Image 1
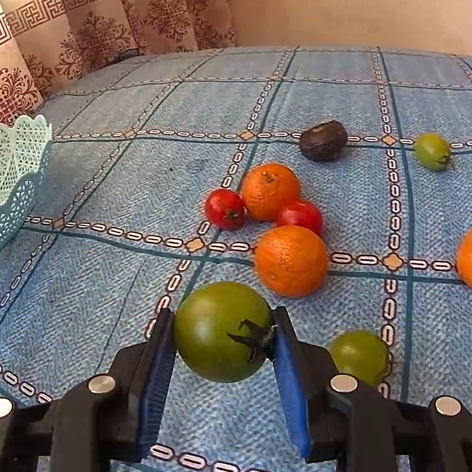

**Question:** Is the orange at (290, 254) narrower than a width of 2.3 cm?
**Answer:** No

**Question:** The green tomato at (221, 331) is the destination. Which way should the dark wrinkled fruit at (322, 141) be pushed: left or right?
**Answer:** left

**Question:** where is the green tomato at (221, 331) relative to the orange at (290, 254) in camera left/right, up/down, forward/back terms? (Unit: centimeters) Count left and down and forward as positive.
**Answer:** 3.3, 1.8, -6.5

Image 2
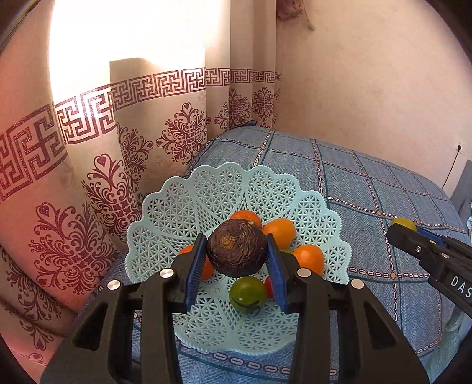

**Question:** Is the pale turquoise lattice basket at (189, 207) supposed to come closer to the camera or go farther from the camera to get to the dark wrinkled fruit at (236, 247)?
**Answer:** closer

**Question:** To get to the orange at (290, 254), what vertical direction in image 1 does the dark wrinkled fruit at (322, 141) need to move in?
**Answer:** down

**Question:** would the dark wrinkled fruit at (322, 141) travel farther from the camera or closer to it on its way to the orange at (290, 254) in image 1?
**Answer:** closer

